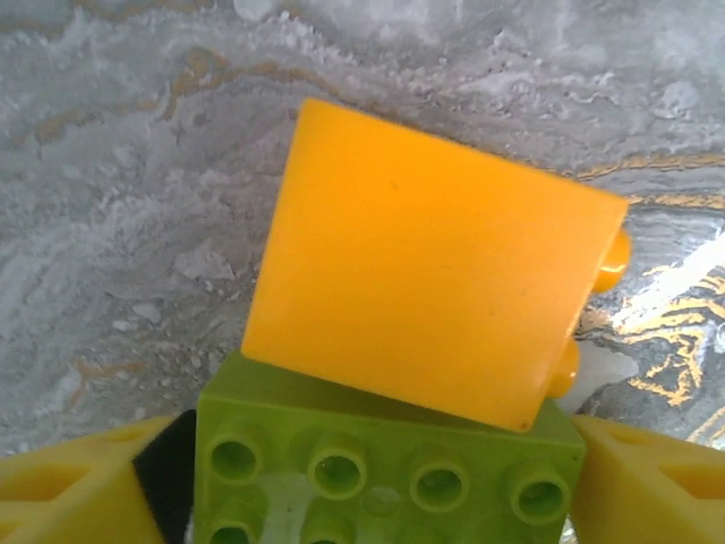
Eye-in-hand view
Can you tell how far the tilted orange brick at pixel 425,296 is from the camera? (Unit: mm)
52

how far apart the tilted orange brick at pixel 425,296 and pixel 291,282
(Unit: mm)
16

If I'm looking through this camera, how far away is the olive-green brick at pixel 386,453? (Unit: mm)
67

Pixel 649,78 and pixel 291,282: which of them is farther from the lens?
pixel 649,78

Please give distance of the olive-green brick at pixel 386,453 from pixel 633,363. (Unit: mm)
55

How far does the camera sit from pixel 94,31? (Unit: mm)
75

Which is the far one, pixel 564,442 or pixel 84,355?
pixel 84,355

How far from the camera would you say pixel 203,119 is? (Unit: mm)
78

